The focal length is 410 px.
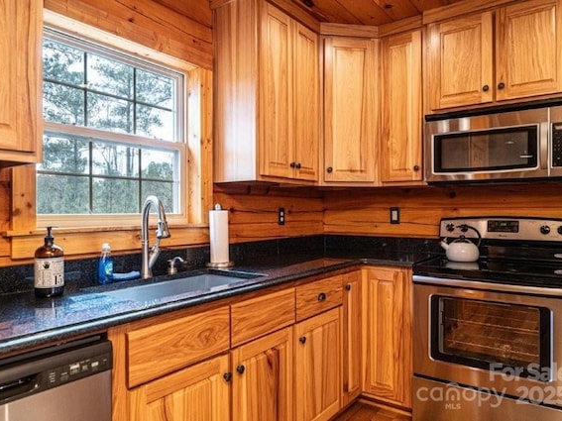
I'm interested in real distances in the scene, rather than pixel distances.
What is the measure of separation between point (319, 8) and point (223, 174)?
121 centimetres

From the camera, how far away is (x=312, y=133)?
2.60 metres

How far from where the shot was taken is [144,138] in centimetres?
207

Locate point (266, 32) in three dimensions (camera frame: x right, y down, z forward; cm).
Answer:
(-8, -96, 219)

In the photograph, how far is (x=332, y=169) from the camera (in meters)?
2.70

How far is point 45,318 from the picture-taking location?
1.13m

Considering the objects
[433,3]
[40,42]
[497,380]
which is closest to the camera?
[40,42]

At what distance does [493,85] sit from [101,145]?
84.4 inches

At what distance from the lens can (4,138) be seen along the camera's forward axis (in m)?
1.17

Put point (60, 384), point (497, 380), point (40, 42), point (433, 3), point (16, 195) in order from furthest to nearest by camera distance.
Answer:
point (433, 3) > point (497, 380) > point (16, 195) > point (40, 42) > point (60, 384)

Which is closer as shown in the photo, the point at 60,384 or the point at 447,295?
the point at 60,384

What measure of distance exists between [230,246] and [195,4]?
1356 mm

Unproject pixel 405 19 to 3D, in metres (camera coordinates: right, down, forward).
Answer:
(0.80, -1.23, 2.63)

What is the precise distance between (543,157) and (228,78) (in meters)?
1.75

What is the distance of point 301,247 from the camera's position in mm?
2981

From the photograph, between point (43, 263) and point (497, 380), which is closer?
point (43, 263)

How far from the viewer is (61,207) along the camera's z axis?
1742mm

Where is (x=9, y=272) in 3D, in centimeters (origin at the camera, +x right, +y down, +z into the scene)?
(-100, 23, 148)

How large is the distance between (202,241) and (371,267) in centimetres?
102

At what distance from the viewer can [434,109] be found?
252cm

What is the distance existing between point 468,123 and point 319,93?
36.2 inches

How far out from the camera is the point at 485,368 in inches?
82.4

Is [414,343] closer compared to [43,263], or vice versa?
[43,263]
